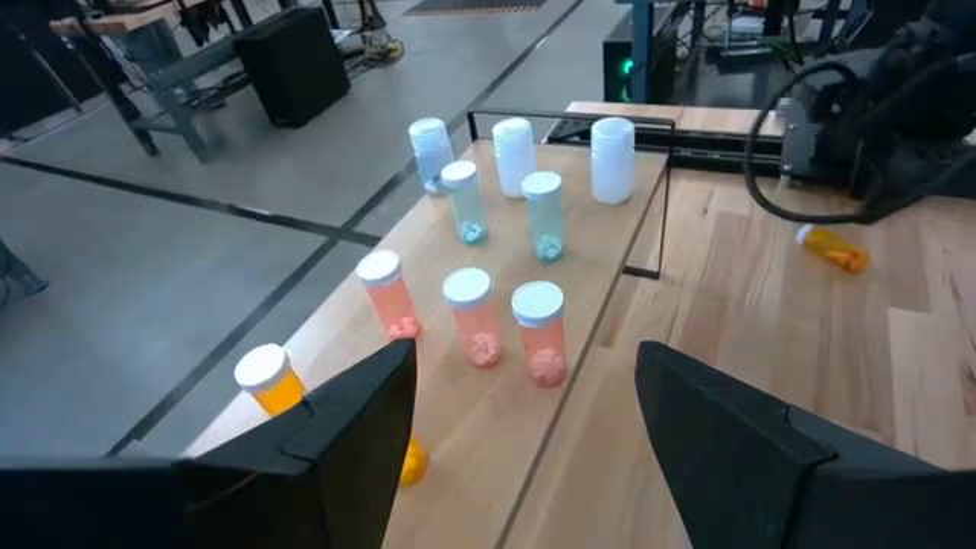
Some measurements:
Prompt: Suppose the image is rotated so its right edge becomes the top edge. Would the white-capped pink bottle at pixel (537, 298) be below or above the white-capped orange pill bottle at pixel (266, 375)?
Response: above

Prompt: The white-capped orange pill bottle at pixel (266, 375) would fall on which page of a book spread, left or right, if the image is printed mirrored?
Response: right

